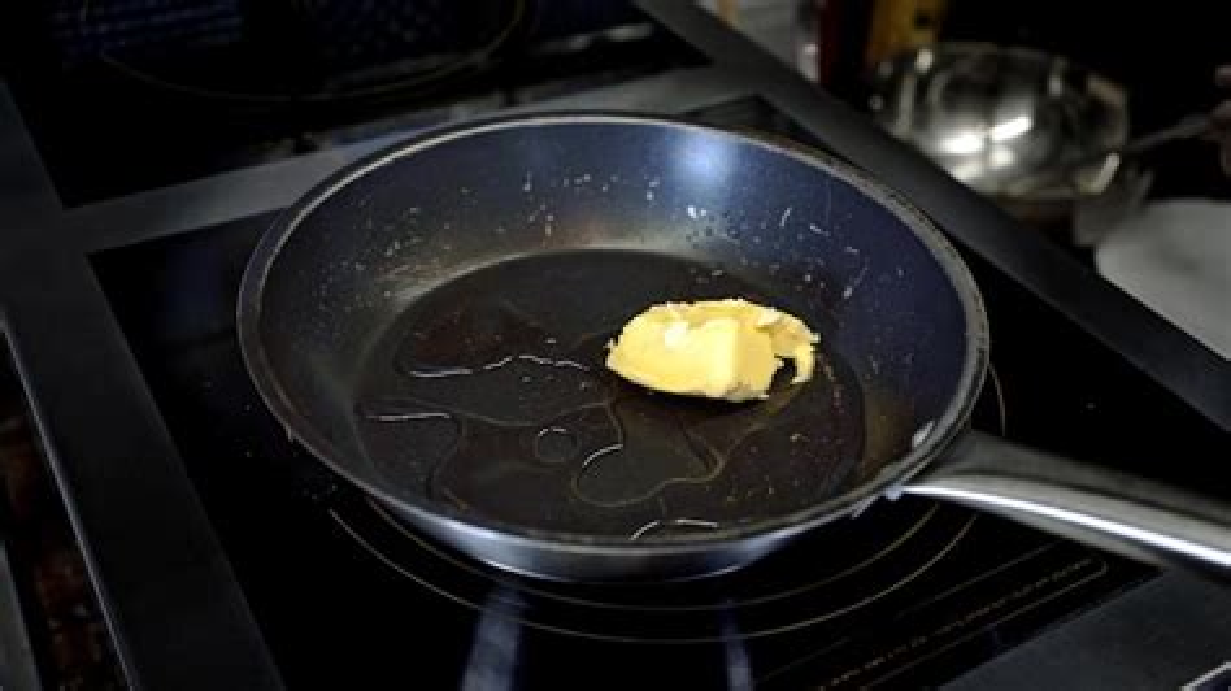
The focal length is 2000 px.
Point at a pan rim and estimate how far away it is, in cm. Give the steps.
Pixel: (611, 541)
Opposite edges: (237, 318), (985, 370)
Size in the image = √((985 - 237)² + (370 - 318)²) = 750 px
Physical size ≈ 23.4 cm
Depth = focal length × physical size / size in the image = 2000 × 23.4 / 750 = 62.4 cm
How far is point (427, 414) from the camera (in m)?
0.705
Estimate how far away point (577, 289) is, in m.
0.770
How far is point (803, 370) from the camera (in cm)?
72.4
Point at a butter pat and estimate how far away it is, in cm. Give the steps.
Pixel: (712, 349)
Opposite edges: (609, 351), (816, 341)
Size in the image = √((816 - 609)² + (351 - 341)²) = 207 px
Physical size ≈ 7.4 cm
Depth = focal length × physical size / size in the image = 2000 × 7.4 / 207 = 71.5 cm
